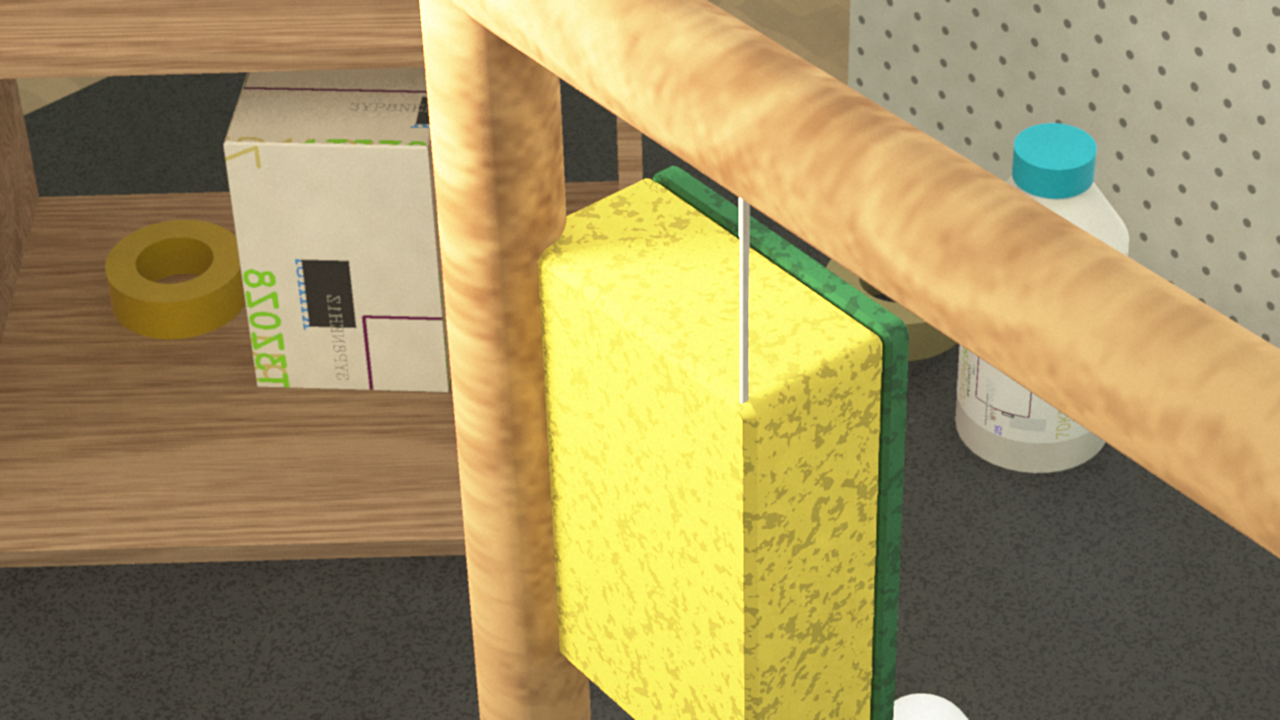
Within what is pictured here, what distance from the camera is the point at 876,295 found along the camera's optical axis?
3.844ft

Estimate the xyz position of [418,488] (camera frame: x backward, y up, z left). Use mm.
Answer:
(-1072, -49, 84)

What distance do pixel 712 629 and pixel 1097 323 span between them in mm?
166

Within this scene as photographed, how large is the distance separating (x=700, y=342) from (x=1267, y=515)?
15.8 centimetres

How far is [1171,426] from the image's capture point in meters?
0.403

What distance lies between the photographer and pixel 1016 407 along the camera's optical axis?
1.064m

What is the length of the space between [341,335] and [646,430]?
1.859 ft

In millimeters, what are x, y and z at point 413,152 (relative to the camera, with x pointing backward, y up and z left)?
(-1043, 77, 84)

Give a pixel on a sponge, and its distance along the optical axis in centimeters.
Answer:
(709,487), 53.6 centimeters

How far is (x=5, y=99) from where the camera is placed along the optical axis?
116.8cm

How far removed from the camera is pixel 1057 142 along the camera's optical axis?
3.363 ft

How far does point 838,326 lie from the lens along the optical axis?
53.2cm

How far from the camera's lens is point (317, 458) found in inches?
42.78

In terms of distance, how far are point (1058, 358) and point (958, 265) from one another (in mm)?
23

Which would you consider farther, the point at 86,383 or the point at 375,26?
the point at 86,383

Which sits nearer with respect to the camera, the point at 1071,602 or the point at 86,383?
the point at 1071,602

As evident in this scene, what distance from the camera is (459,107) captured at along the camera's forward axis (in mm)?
530

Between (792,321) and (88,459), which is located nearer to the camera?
(792,321)
